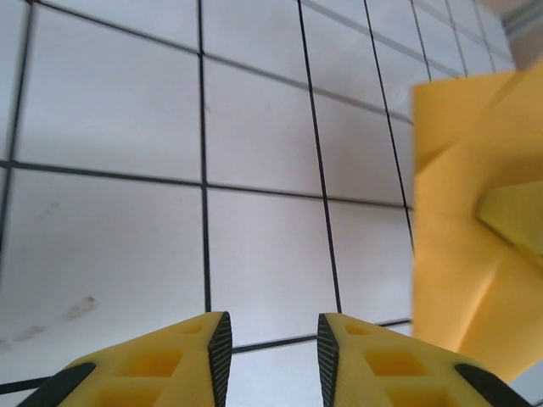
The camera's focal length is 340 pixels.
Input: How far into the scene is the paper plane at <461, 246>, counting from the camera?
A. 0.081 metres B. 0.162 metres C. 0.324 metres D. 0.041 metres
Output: B. 0.162 metres
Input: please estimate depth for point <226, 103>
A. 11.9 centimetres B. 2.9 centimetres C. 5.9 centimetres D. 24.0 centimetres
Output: D. 24.0 centimetres
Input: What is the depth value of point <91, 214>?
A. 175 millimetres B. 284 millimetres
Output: A. 175 millimetres
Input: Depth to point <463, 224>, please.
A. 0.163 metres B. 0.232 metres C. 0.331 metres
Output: A. 0.163 metres
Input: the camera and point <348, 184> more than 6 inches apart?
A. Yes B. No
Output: A. Yes
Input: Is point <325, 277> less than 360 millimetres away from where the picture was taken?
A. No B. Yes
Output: B. Yes
